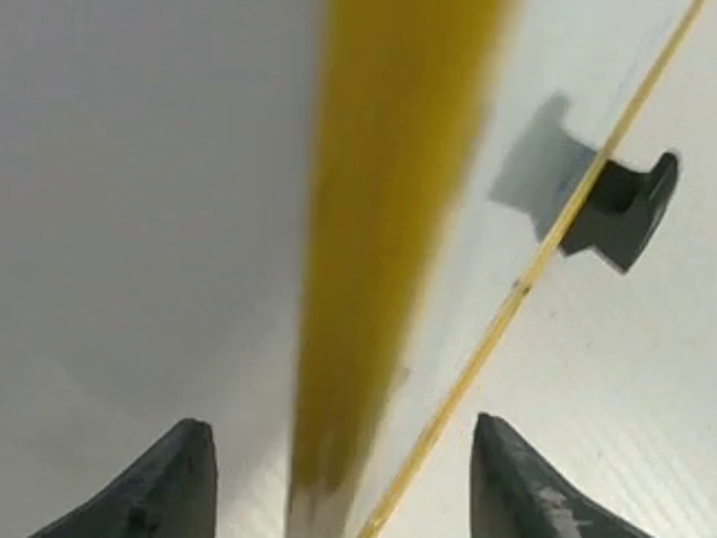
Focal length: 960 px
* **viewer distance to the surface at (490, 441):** 0.128m
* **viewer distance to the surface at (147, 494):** 0.106m
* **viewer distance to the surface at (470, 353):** 0.213m
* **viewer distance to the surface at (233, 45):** 0.185m
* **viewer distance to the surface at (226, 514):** 0.175m
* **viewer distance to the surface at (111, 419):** 0.164m
